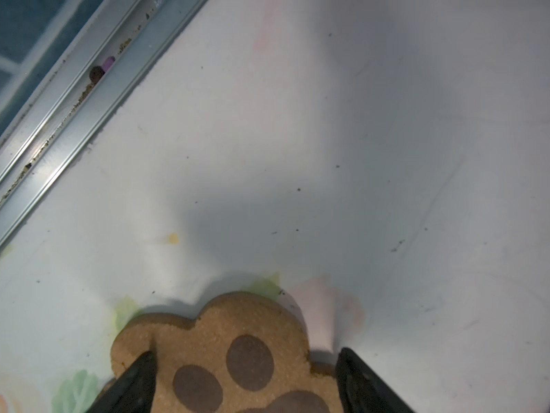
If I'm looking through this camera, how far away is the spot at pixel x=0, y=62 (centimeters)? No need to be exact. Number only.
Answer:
8
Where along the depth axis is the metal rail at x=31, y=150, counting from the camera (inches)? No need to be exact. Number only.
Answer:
3
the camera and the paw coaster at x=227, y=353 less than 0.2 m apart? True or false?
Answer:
True
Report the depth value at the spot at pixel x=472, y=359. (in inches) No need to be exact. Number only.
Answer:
4
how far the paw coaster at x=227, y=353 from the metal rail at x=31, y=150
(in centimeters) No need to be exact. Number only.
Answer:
11
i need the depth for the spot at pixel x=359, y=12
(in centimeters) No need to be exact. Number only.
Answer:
9
